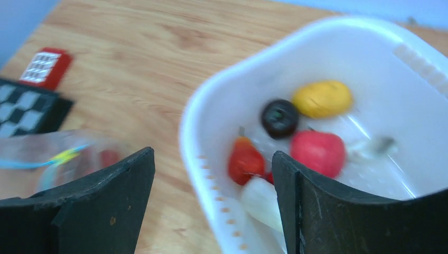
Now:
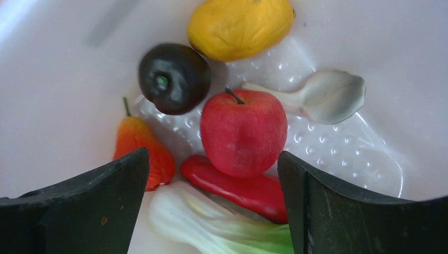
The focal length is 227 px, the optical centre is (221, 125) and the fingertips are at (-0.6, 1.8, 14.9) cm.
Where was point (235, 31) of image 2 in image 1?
[323, 99]
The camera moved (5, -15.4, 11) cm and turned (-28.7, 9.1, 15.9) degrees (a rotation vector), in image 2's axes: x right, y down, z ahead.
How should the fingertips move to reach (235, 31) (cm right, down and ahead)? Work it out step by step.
Same point in image 1: (323, 99)
Lens distortion: small
Without the rotation = (323, 99) rotated by (28.7, -9.1, -15.9) degrees = (270, -58)
Shift in y = -58 - 31 = -89 px
Pixels from centre = -58 - 125 = -183 px
Depth = (focal length * move down - pixels from centre * move ahead) / shift = (227 * (-15.4) - (-183) * 11) / (-89) = (-3495.8 - (-2013)) / (-89) = -1482.8 / (-89) = 16.7 cm
Right of the camera = (x - centre x) * depth / focal length = (235 - 221) * 16.7 / 227 = 1.0 cm
Down from the camera = (y - centre y) * depth / focal length = (31 - 125) * 16.7 / 227 = -6.9 cm
Offset = (right, down, depth) - fingertips = (1.0, -6.9, 16.7) - (-0.6, 1.8, 14.9) = (1.6, -8.7, 1.8) cm
If I closed now, would that point be between the fingertips? no
